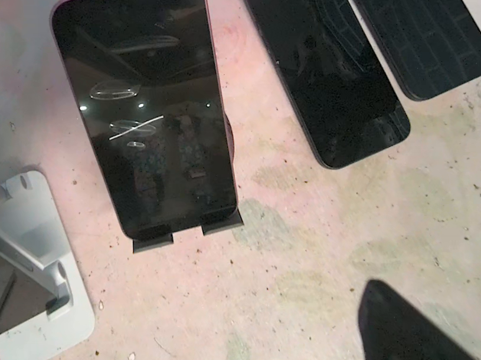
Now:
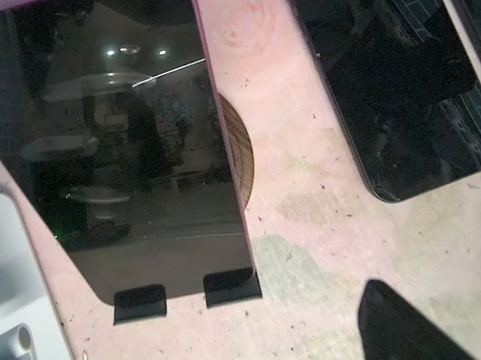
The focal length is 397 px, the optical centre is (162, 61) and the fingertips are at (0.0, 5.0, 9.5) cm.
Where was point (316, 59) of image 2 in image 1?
[276, 65]
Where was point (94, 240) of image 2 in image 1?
[124, 188]
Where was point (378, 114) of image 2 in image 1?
[322, 104]
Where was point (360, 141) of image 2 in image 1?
[310, 124]
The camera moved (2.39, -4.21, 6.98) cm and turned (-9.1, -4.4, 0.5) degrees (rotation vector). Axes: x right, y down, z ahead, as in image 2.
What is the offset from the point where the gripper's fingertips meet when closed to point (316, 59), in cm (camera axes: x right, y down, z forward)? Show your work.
In image 1: (276, 65)
Lens distortion: small
Corrected for the turn = (276, 65) rotated by (9.1, 4.4, -0.5) degrees = (311, 0)
Shift in y = 0 - 59 = -59 px
Pixels from centre = 0 - 61 = -61 px
Depth = (focal length * move down - pixels from centre * move ahead) / shift = (397 * (-4.21) - (-61) * 6.98) / (-59) = (-1671.37 - (-425.78)) / (-59) = -1245.59 / (-59) = 21.1 cm
Right of the camera = (x - centre x) * depth / focal length = (316 - 162) * 21.1 / 397 = 8.2 cm
Down from the camera = (y - centre y) * depth / focal length = (59 - 61) * 21.1 / 397 = -0.1 cm
From the fingertips = (right, down, depth) - fingertips = (8.2, -0.1, 21.1) - (0.0, 5.0, 9.5) = (8.2, -5.1, 11.6) cm
If I closed now, would that point be between the fingertips? no
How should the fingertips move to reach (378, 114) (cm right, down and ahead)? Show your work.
In image 1: (322, 104)
Lens distortion: small
Corrected for the turn = (322, 104) rotated by (9.1, 4.4, -0.5) degrees = (358, 40)
Shift in y = 40 - 114 = -74 px
Pixels from centre = 40 - 61 = -21 px
Depth = (focal length * move down - pixels from centre * move ahead) / shift = (397 * (-4.21) - (-21) * 6.98) / (-74) = (-1671.37 - (-146.58)) / (-74) = -1524.79 / (-74) = 20.6 cm
Right of the camera ≈ 11.3 cm
Down from the camera ≈ 2.5 cm
From the fingertips = (right, down, depth) - fingertips = (11.3, 2.5, 20.6) - (0.0, 5.0, 9.5) = (11.3, -2.5, 11.1) cm
If I closed now, would that point be between the fingertips? no
